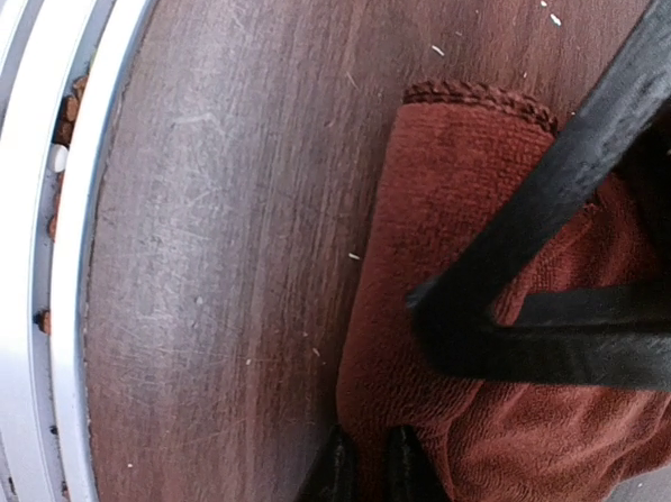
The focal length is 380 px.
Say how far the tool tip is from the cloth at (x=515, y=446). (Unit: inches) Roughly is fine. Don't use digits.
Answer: two inches
